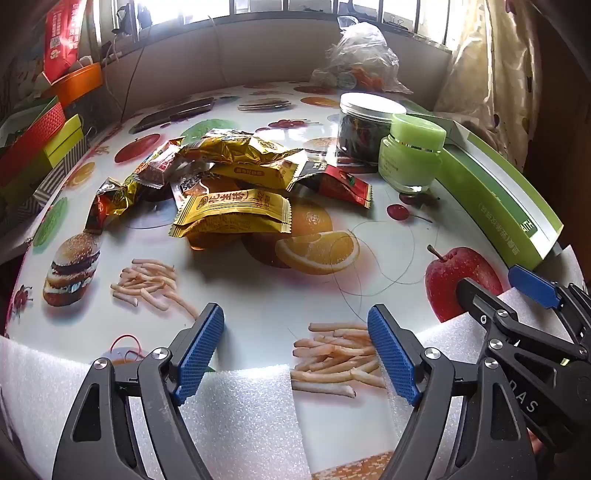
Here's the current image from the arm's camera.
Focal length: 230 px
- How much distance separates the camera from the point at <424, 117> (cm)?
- 24.6 cm
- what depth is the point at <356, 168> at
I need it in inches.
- 8.2 in
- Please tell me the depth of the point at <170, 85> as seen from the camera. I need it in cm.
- 42.7 cm
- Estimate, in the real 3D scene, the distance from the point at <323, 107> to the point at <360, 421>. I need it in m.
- 0.406 m
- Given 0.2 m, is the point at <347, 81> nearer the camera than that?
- no
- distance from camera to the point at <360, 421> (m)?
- 0.085 m
